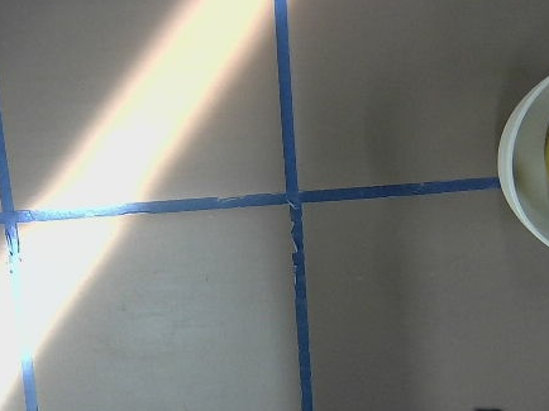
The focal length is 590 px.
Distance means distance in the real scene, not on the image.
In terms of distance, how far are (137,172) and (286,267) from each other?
0.149 metres

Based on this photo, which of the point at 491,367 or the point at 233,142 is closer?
the point at 233,142

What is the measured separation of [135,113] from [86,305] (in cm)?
17.0

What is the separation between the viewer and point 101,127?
0.477 m

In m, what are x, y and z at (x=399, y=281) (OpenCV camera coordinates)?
(0.105, 0.065, 0.504)

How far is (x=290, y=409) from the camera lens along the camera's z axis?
20.23 inches

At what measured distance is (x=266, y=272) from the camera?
0.498 m

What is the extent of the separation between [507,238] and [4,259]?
0.426 m

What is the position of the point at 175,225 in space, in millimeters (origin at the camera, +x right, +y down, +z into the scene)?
(-84, 17, 490)

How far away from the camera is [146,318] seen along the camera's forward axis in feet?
1.636

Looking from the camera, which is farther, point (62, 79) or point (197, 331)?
point (197, 331)

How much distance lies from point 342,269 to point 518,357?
6.75 inches

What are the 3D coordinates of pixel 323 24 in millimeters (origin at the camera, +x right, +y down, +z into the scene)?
(39, -145, 475)

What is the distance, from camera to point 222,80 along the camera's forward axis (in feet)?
1.565

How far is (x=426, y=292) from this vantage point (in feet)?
1.662

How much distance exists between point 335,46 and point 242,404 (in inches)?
12.37

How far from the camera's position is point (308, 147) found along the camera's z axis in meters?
0.487

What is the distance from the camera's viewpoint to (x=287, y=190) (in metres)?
0.490

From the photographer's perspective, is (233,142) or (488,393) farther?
(488,393)

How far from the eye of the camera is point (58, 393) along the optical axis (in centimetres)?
50.4

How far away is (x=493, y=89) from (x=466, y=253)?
0.449 feet
